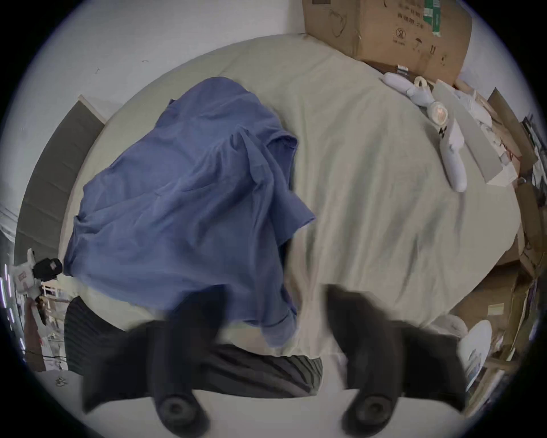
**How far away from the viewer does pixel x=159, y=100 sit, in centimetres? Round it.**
34 centimetres

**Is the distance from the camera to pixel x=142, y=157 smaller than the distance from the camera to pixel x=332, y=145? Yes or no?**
no

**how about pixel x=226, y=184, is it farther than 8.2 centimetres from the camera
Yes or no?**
yes

